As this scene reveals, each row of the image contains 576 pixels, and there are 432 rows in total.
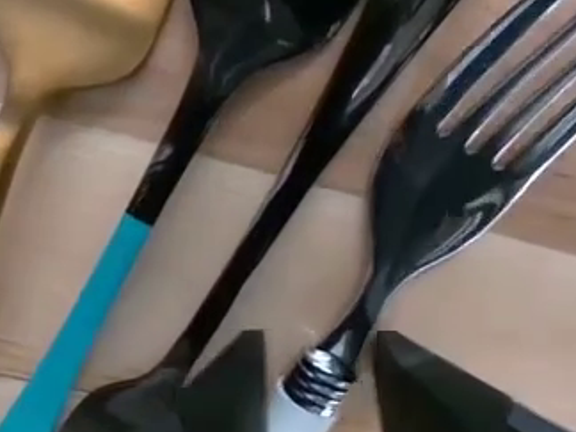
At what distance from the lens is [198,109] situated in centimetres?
9.6

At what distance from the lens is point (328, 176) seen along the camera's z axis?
101 mm

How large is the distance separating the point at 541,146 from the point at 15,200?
93 mm

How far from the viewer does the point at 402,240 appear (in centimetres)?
10.5

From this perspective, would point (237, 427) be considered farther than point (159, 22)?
No

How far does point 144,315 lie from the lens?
4.25 inches

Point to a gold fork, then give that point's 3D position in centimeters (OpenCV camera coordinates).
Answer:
(50, 4), at (-3.7, -3.3, 9.0)

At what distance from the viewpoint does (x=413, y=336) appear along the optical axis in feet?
0.368

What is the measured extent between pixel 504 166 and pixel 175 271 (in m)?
0.062

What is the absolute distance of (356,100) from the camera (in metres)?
0.098

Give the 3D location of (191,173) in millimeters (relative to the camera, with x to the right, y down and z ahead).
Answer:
(-17, -7, 100)

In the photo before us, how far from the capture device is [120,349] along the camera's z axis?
0.361 feet

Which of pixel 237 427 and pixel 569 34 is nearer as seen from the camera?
pixel 237 427

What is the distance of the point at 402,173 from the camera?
101mm

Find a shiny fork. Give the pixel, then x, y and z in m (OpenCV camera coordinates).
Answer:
(496, 128), at (0.036, -0.015, 0.100)

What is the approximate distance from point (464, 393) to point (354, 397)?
4.3cm

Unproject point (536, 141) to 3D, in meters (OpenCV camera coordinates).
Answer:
(0.043, -0.013, 0.101)

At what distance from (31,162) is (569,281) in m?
0.101
